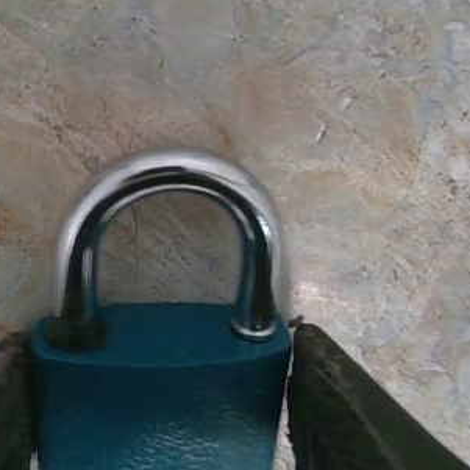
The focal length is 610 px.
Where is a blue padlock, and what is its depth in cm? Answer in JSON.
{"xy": [161, 395], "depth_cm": 8.5}
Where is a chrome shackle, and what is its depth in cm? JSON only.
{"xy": [153, 170], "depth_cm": 8.4}
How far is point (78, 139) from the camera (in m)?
0.09
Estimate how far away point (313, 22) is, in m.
0.08
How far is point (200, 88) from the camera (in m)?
0.08
